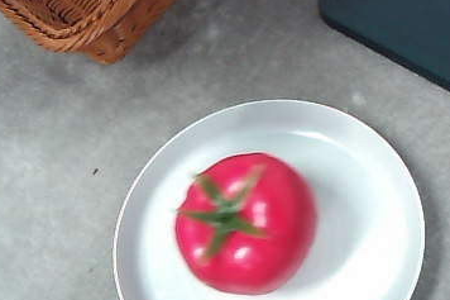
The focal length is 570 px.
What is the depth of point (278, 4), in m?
0.419
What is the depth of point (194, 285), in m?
0.358
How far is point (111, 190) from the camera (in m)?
0.409
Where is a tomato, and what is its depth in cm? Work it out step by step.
Location: (245, 224)
Edge pixels: (214, 288), (278, 160)
Apparent size = √((278 − 214)² + (288 − 160)²) = 143 px
Actual size ≈ 8.0 cm
Depth = focal length × actual size ÷ apparent size = 570 × 8.0 ÷ 143 = 31.9 cm
